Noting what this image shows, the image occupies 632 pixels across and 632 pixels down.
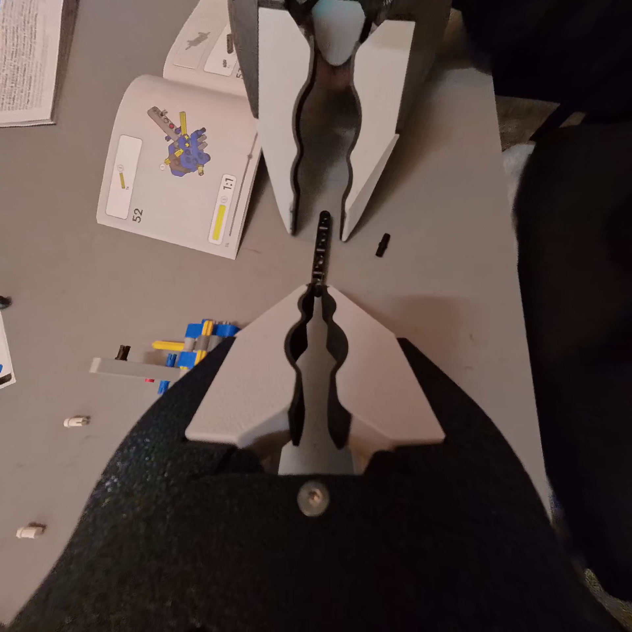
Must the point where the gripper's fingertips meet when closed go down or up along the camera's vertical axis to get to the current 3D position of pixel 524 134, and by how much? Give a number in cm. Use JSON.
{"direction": "up", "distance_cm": 70.1}

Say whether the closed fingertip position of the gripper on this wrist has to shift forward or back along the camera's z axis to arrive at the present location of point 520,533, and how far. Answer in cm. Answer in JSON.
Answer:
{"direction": "back", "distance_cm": 10.4}

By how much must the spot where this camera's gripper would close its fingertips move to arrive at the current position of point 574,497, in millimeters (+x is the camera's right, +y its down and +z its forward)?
(161, 128, 13)

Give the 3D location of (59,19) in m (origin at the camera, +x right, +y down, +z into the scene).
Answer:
(-0.208, -0.240, 0.215)

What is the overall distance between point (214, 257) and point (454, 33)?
266 millimetres

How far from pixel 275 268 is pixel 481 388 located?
151mm

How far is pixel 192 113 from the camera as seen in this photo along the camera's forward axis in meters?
0.18

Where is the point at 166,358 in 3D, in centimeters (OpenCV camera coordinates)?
(-9.5, 2.7, 16.9)

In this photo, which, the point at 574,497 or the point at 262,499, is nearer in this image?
the point at 262,499

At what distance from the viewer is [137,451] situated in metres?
0.06

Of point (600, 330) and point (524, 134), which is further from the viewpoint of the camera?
point (524, 134)

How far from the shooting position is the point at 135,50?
0.22m

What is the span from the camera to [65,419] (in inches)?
6.37

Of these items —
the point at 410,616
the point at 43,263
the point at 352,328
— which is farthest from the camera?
the point at 43,263

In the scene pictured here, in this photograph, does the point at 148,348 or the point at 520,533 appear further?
the point at 148,348

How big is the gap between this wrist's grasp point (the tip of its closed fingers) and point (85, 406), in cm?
15.9

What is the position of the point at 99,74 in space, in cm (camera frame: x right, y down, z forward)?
(-17.5, -19.5, 21.4)

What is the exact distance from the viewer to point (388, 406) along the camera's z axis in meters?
0.07

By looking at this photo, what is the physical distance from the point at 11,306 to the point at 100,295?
2.32 inches

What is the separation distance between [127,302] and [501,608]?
21.2 centimetres

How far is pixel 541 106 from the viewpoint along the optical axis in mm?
1070

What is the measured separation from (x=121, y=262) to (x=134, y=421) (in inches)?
4.15

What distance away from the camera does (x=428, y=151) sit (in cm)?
19.5

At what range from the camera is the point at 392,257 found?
18.0 centimetres

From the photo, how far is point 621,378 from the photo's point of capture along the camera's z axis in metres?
0.15

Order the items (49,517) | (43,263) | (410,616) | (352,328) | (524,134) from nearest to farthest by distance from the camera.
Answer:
(410,616), (352,328), (49,517), (43,263), (524,134)

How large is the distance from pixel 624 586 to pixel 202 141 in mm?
377
